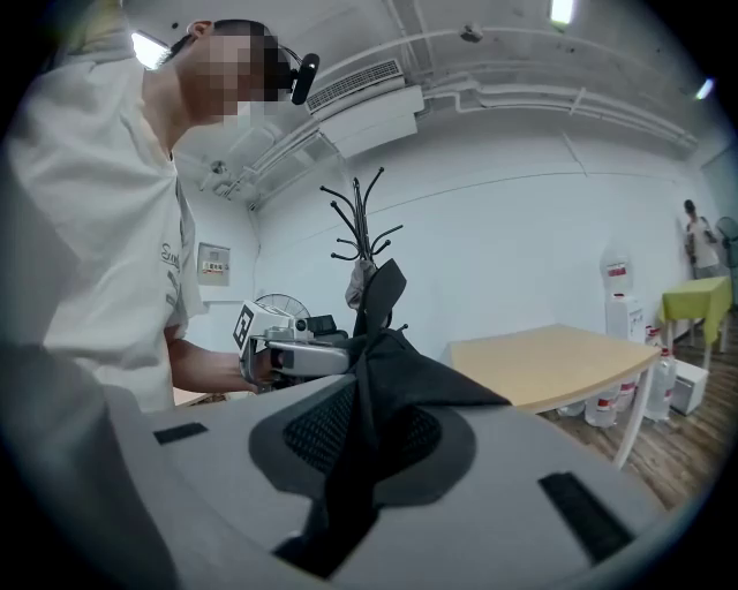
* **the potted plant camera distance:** not in this picture
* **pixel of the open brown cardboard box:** no open brown cardboard box in view
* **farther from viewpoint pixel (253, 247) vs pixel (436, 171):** pixel (253, 247)
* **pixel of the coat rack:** (360, 225)
